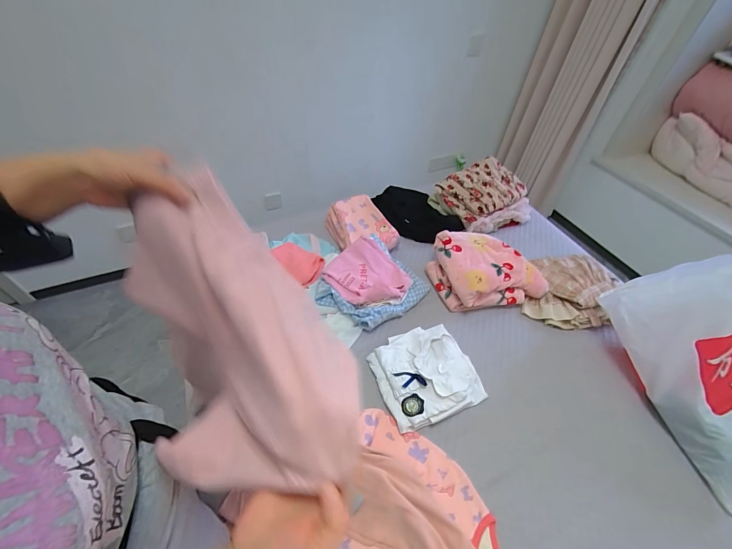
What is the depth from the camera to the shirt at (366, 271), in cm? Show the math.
Edges: (346, 247), (399, 300)
True span across the line of sight ~ 23.0 cm
Span in pixels = sqrt((399 - 346)**2 + (300 - 247)**2) = 75 px
Focal length ~ 330 px
Distance = focal length * true span / span in pixels = 330 * 23.0 / 75 = 101.2 cm
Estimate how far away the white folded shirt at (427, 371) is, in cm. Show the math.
Edges: (383, 401), (471, 361)
True span across the line of sight ~ 25.7 cm
Span in pixels = sqrt((471 - 383)**2 + (401 - 361)**2) = 97 px
Distance = focal length * true span / span in pixels = 330 * 25.7 / 97 = 87.4 cm
